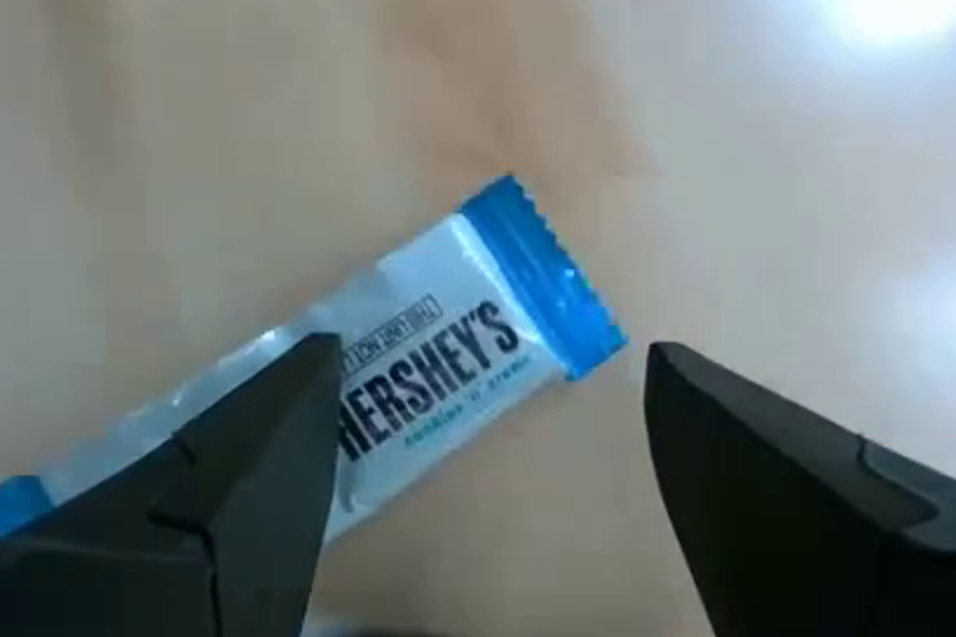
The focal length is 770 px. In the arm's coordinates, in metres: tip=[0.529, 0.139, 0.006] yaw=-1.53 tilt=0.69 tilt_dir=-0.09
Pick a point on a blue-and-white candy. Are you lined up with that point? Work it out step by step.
Blue-and-white candy: pixel (394, 389)
Where the gripper would land if it went straight down: (513, 385)
Offset right in the image ≈ -0.017 m
Offset up in the image ≈ -0.001 m
Image right, in the arm's axes = (cos(yaw), sin(yaw)) = (cos(-1.53), sin(-1.53)) = (0.041, -0.999)
Image up, in the arm's axes = (-sin(yaw), cos(yaw)) = (0.999, 0.041)
Move = offset right × image right + offset up × image up = -0.017 × (0.041, -0.999) + (-0.001) × (0.999, 0.041) = (-0.002, 0.017) m
Target = tip + move = (0.529, 0.139) + (-0.002, 0.017) = (0.527, 0.156) m
Length of the move = √((-0.002)² + 0.017²) = 0.017 m
Lined up (within 0.02 m)? 0.017 < 0.02, so yes
